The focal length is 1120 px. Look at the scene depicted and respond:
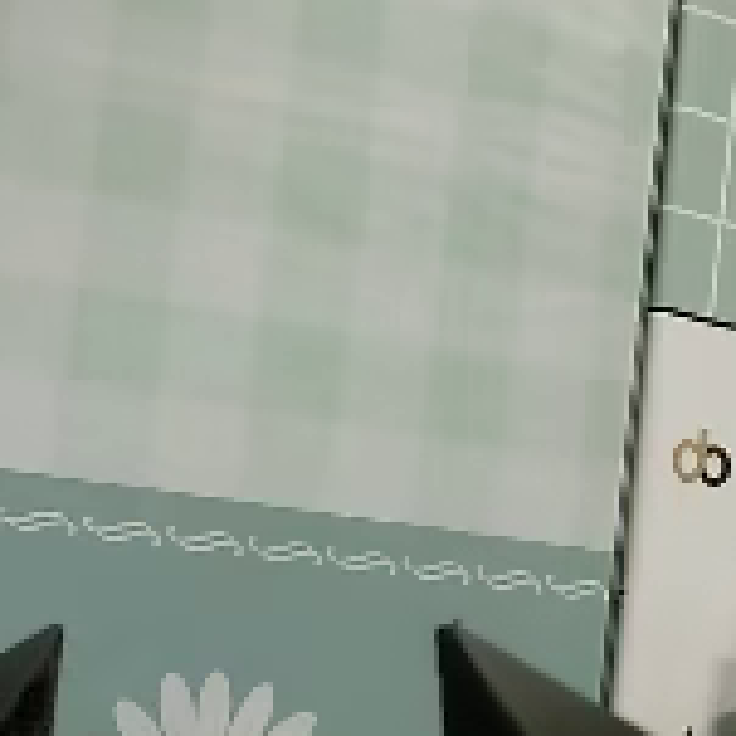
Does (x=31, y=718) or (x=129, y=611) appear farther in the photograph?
(x=129, y=611)

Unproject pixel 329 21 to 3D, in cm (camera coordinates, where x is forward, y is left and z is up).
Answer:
(51.2, 1.8, 15.5)

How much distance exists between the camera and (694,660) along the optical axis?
0.551 m

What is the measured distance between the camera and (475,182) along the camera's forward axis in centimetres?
53.2

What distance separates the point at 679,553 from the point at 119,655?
10.78 inches

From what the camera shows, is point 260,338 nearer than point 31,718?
No

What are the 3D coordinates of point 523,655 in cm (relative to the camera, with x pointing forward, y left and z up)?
(51.9, -7.2, -13.3)

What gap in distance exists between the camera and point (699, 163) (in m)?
0.580

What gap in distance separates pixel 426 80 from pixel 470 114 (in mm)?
26

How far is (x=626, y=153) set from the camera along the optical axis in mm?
565

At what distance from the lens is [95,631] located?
1.465 feet

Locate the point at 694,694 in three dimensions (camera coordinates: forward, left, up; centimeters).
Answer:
(54.9, -15.6, -15.7)

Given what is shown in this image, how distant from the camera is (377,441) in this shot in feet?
1.646

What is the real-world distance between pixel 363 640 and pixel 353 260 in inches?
6.65

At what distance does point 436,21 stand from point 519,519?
9.15 inches

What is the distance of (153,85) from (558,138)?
7.66 inches

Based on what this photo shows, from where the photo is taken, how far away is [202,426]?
472mm

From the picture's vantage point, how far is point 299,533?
1.588ft

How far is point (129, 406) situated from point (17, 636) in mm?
105

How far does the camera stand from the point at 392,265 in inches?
20.11

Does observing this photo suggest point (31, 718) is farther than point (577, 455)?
No
